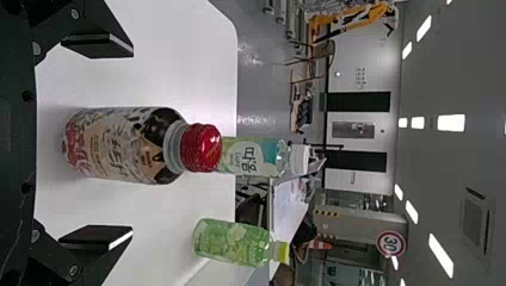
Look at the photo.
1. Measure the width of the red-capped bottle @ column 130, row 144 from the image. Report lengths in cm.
Close to 5.8 cm.
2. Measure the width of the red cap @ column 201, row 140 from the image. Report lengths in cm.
Close to 3.1 cm.
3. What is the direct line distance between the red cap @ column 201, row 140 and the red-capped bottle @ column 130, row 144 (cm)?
~5.2 cm
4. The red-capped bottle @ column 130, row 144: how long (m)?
I'd say 0.134 m.
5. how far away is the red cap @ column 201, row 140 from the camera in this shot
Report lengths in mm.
I'd estimate 186 mm.
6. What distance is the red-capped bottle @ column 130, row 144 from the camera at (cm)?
18.7 cm or so.
